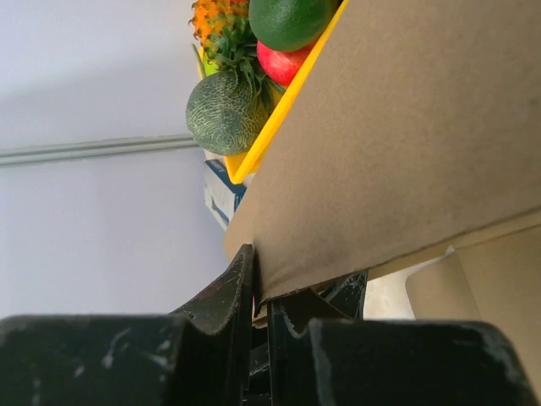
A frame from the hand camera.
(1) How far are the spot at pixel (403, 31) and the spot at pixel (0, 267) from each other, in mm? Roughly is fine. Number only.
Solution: 840
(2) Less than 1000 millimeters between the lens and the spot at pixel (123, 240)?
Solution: yes
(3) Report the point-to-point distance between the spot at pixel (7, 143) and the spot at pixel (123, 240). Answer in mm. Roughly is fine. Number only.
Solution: 319
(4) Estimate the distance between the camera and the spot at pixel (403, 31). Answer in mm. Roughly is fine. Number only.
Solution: 72
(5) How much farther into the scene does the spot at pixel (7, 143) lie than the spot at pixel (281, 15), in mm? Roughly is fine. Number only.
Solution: 450
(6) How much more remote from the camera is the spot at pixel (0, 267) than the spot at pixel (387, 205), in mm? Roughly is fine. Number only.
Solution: 590
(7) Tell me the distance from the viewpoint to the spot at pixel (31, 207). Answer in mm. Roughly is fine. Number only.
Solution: 719
